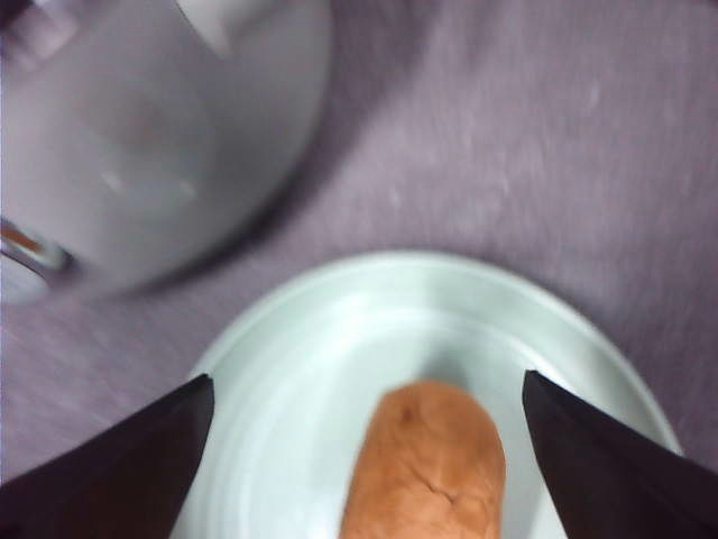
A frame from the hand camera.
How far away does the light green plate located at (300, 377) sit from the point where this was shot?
~227 millimetres
